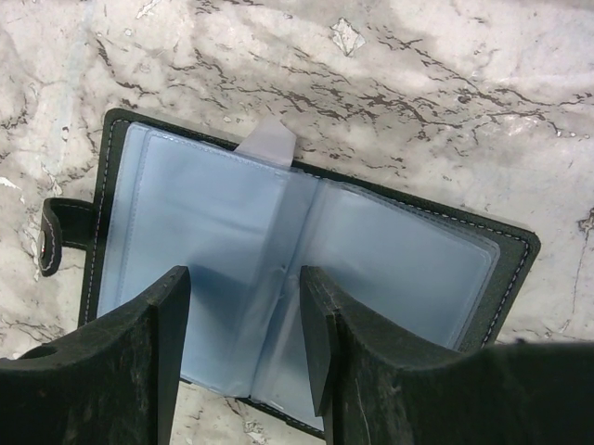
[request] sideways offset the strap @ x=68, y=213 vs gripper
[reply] Looks like 70 mm left.
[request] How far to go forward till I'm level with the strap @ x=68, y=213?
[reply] Close to 24 mm.
